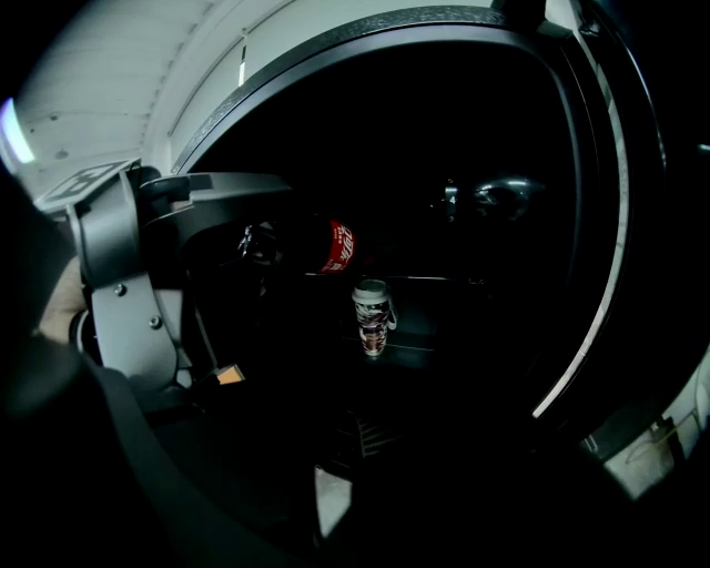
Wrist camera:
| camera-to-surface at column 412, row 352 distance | 44 cm. |
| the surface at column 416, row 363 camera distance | 43 cm. |
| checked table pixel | Checked table not found. |
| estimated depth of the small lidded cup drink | 37 cm. |
